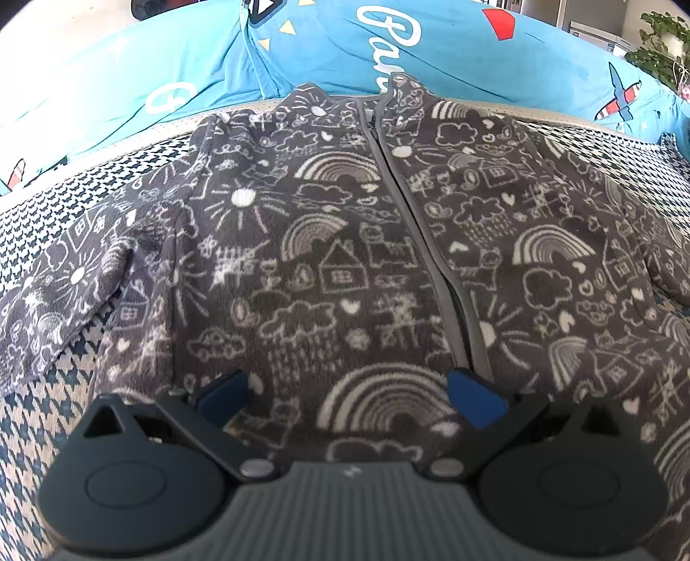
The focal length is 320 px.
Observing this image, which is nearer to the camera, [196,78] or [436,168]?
[436,168]

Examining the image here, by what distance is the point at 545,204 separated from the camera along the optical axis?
21.9 cm

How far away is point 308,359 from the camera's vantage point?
0.497 ft

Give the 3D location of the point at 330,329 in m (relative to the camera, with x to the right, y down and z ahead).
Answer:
(-0.011, 0.016, 0.161)

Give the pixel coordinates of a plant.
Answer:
(660, 48)

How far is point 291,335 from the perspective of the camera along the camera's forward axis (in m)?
0.160

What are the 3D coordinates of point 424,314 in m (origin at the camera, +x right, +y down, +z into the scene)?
(0.037, 0.009, 0.160)

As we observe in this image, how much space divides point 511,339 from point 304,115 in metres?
0.268

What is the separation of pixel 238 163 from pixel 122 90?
28.4 cm

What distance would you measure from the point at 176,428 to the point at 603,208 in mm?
307

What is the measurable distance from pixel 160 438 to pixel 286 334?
0.090 m

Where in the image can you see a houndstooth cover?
(39,207)

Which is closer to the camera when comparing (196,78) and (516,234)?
(516,234)

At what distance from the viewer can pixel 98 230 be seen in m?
0.196

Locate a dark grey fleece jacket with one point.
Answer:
[345,268]

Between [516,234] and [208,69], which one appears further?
[208,69]

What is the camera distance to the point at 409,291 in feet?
0.565

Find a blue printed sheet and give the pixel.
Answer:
(453, 56)

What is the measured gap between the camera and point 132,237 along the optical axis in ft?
0.549

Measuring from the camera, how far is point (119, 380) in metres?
0.127

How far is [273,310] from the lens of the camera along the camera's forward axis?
0.554ft
